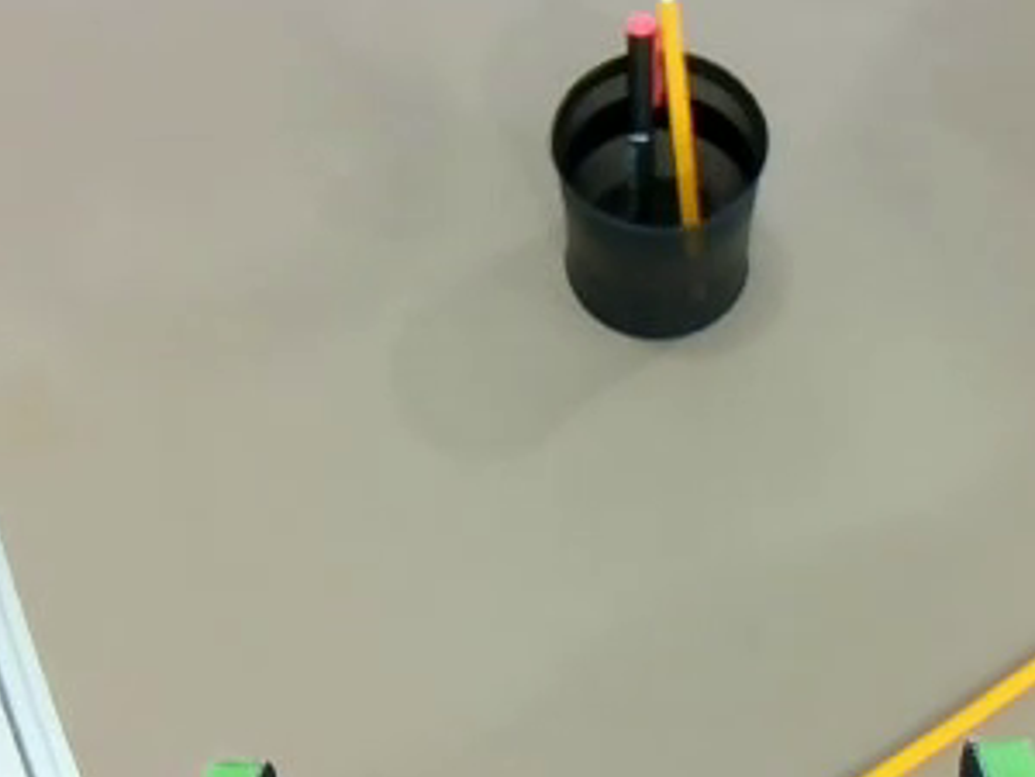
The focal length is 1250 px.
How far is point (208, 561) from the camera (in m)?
0.516
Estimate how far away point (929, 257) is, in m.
0.554
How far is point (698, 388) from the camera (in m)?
0.536
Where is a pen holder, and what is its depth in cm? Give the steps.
Position in the image: (657, 277)
Edges: (660, 108), (660, 336)
Span in the image = 336 - 108 = 228 px
Real span ≈ 9.7 cm
Depth = focal length × real span / span in the image = 1250 × 9.7 / 228 = 53.2 cm
